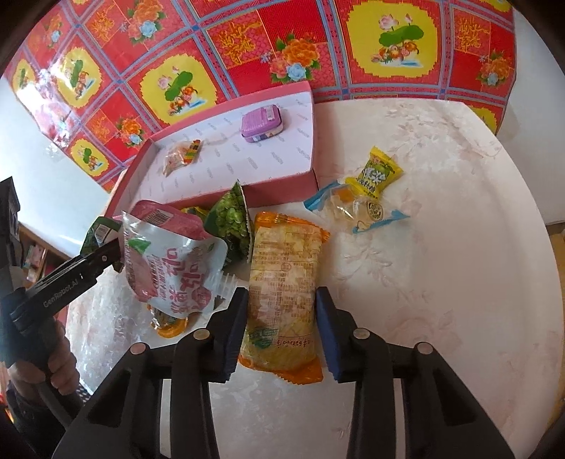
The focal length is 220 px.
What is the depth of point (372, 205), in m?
0.129
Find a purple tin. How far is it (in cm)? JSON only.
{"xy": [261, 123], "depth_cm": 21.5}
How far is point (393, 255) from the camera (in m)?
0.130
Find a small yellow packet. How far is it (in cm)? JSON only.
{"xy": [381, 171], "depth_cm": 14.4}
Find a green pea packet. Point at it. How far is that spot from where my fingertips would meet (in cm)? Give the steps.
Where the fingertips would meet: at (284, 296), depth ≈ 12.9 cm
Green pea packet: at (228, 222), depth ≈ 14.4 cm
Ahead = object depth - fingertip depth = 14.4 - 12.9 = 1.5 cm
Right of the fingertips ≈ -3.8 cm
Down from the fingertips ≈ -4.6 cm
Distance = sqrt(ahead^2 + right^2 + down^2) = sqrt(1.5^2 + (-3.8)^2 + (-4.6)^2) = 6.2 cm
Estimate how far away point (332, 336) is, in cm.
7.9
